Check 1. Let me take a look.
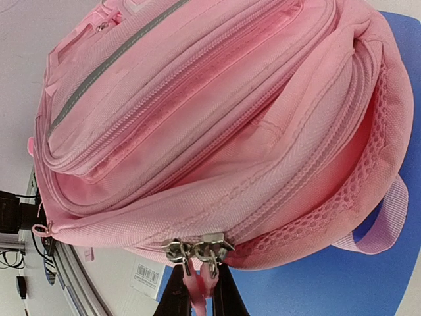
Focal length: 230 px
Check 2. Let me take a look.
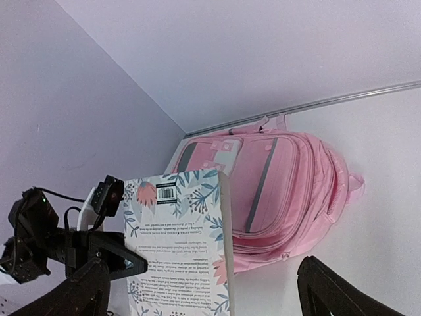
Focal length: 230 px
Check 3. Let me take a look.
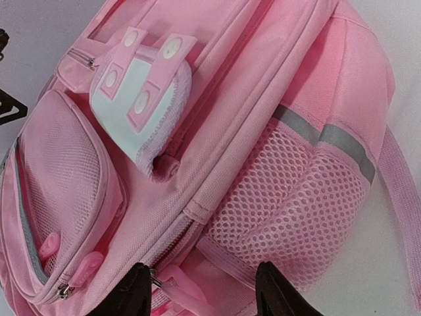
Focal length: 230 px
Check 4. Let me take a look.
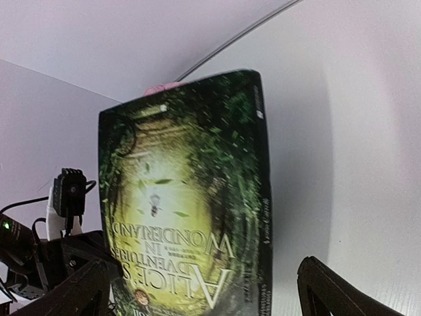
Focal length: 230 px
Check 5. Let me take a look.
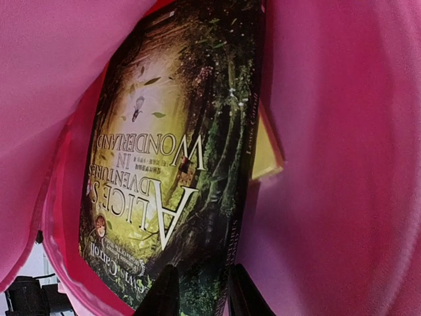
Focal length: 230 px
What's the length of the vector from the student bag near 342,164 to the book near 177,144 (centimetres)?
7.7
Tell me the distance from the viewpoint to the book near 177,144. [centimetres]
10.7
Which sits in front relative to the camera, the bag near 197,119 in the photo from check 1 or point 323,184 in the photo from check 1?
point 323,184 in the photo from check 1
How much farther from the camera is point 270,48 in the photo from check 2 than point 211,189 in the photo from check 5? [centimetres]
42.7
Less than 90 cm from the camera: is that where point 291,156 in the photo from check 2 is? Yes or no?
Yes
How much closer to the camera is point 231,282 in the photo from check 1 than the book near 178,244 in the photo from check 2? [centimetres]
16.3
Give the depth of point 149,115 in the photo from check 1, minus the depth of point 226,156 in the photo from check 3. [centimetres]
2.4
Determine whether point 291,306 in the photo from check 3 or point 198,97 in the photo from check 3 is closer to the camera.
point 291,306 in the photo from check 3
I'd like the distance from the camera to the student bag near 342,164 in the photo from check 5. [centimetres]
8.8
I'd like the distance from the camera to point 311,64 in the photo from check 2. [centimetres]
50.6
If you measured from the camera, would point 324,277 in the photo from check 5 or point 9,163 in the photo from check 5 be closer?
point 324,277 in the photo from check 5
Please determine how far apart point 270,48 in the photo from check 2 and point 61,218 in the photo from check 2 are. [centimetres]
76.9
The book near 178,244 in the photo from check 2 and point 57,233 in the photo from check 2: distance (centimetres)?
19.9
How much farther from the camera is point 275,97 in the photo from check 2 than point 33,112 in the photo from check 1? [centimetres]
16.8
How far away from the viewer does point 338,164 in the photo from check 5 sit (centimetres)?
8.8
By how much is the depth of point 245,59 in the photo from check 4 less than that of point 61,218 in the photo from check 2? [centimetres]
17.0
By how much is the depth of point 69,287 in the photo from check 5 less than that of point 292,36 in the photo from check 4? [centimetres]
17.5
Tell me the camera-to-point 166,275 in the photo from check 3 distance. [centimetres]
9.1
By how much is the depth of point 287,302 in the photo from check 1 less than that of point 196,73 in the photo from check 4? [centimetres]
41.5
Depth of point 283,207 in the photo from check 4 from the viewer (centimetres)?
26.8
